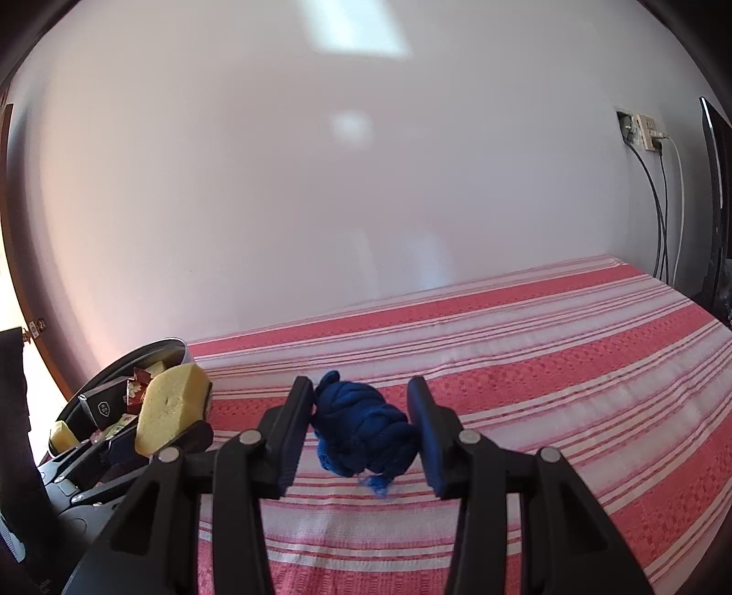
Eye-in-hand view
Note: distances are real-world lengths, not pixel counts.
Q1. Length of the straight line joining point <277, 424> and point <189, 441>?
A1. 0.073 m.

Q2. Find the distance between point <277, 424> and the camera.
A2. 0.084 m.

Q3. Please tell me the depth of point <571, 430> as seen from the camera.
A3. 0.140 m.

